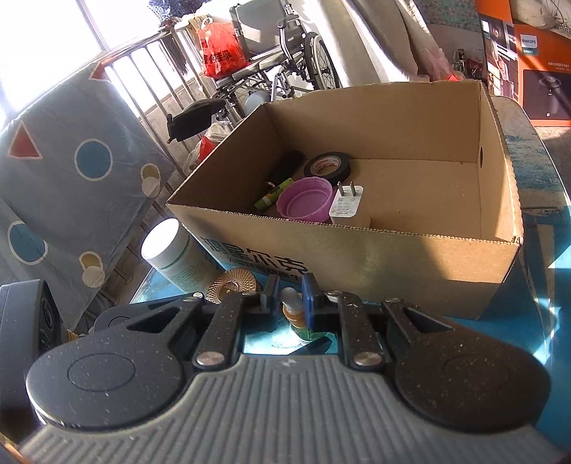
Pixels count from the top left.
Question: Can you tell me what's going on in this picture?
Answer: A black gripper reaches toward a small object in front of an open cardboard box holding tape rolls and a white plug-like item, with a wheelchair and a railing in the background.

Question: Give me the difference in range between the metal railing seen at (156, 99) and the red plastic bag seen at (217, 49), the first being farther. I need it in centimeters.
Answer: Estimated 25.6 cm.

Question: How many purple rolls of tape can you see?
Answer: There is one purple roll of tape.

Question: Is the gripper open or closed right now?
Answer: The gripper looks nearly closed, with its fingertips around a small object.

